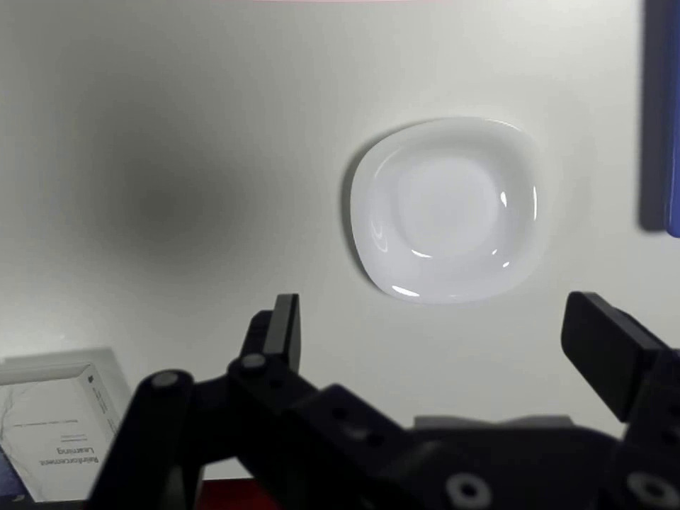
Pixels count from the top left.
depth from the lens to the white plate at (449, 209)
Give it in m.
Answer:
0.561 m
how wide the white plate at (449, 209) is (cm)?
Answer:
21.3 cm
